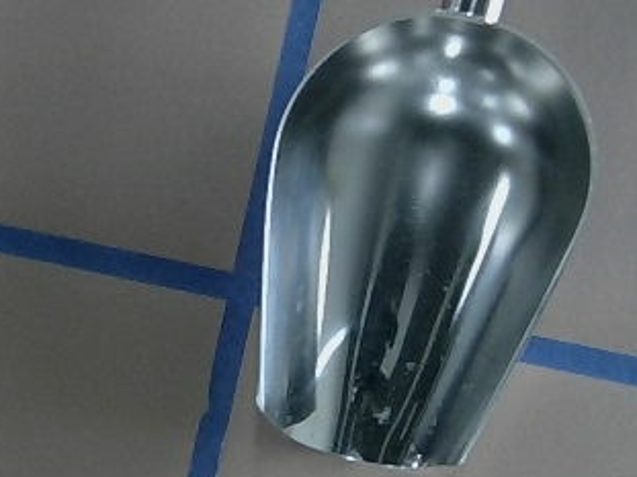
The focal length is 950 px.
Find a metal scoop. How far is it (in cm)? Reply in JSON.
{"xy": [431, 177], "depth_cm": 29.8}
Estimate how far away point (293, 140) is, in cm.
29.5
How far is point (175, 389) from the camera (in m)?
0.33
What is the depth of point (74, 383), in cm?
33.5
